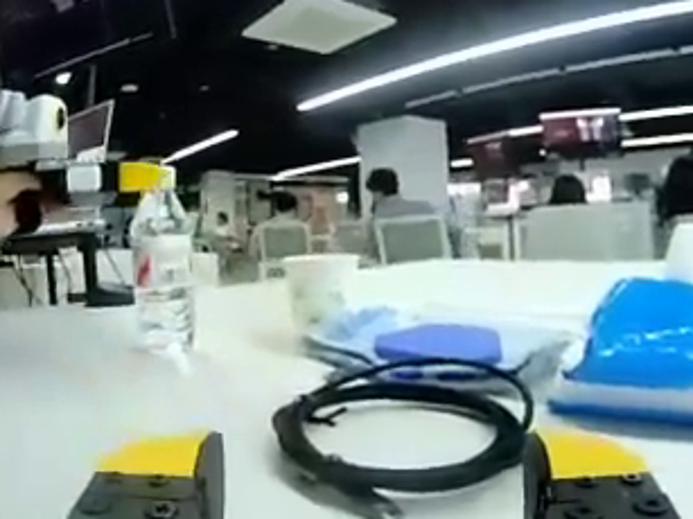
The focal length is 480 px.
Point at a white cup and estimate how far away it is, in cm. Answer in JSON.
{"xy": [317, 278], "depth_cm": 43.5}
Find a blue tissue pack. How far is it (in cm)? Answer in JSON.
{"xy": [678, 353], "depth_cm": 20.2}
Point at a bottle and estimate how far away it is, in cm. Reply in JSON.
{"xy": [163, 244], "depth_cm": 41.2}
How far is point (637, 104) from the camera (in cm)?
486.8
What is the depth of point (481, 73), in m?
5.081
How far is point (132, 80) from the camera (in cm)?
490.5
